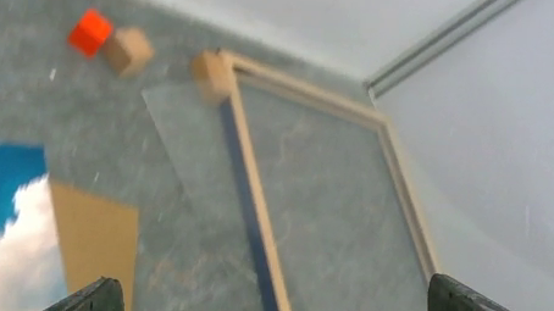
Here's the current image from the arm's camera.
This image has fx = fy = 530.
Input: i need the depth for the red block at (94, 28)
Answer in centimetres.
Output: Approx. 46.1cm
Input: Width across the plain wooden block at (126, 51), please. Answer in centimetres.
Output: Approx. 4.3cm
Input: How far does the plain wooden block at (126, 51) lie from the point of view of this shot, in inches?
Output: Approx. 18.6in
